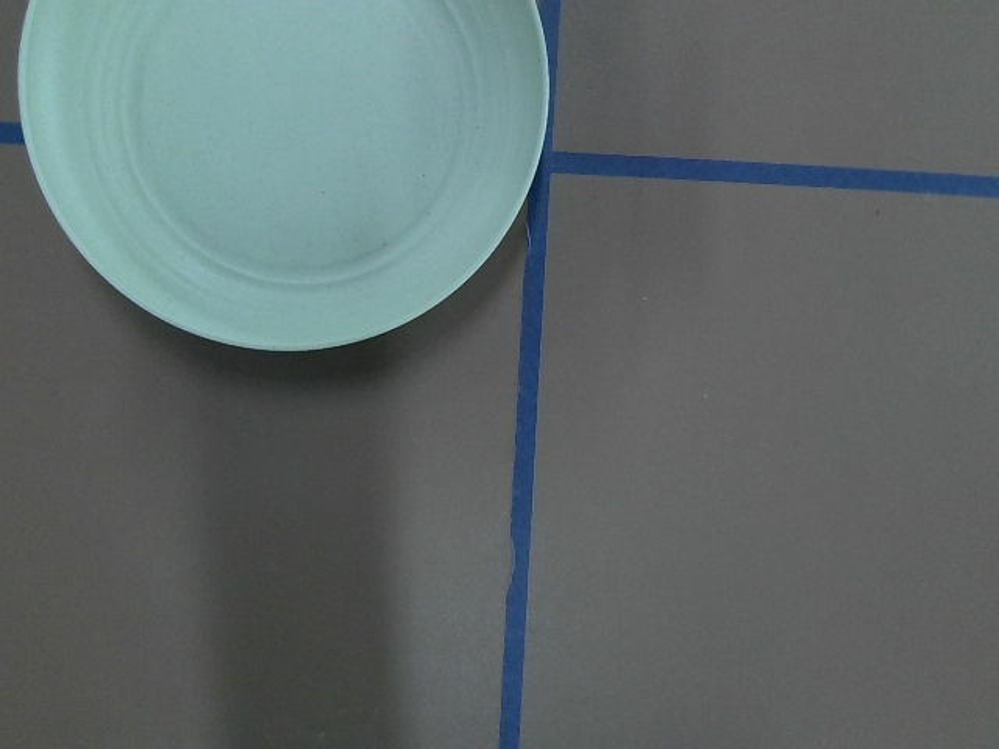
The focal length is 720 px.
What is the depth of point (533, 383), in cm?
35.2
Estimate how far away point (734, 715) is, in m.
0.36
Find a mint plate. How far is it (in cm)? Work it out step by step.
Position in the image: (283, 155)
Edge pixels: (36, 175), (533, 175)
Size in pixels = 533 - 36 = 497 px
Real size ~ 21.6 cm
Distance from the camera = focal length * real size / size in pixels = 720 * 21.6 / 497 = 31.3 cm
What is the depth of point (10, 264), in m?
0.34
